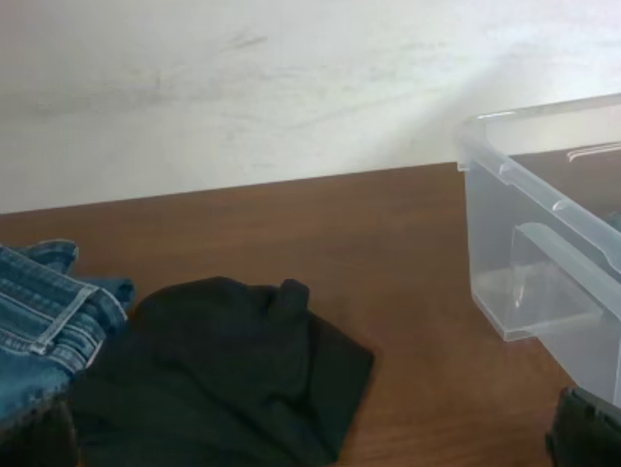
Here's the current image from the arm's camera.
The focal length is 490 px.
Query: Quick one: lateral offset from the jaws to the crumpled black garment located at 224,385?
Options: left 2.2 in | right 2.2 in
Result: left 2.2 in
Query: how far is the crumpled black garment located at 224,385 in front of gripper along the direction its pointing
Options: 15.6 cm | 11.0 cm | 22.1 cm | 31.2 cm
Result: 15.6 cm
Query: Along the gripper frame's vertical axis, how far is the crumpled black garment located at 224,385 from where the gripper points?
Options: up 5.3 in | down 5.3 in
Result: down 5.3 in
